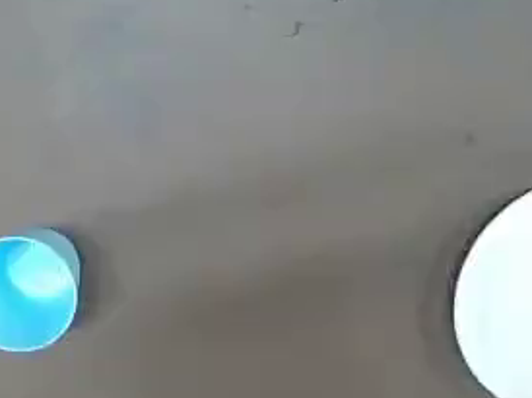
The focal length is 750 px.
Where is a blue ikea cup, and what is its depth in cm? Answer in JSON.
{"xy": [18, 286], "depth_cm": 54.9}
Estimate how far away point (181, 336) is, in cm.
56.9
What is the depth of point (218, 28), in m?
0.513
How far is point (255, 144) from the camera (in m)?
0.532
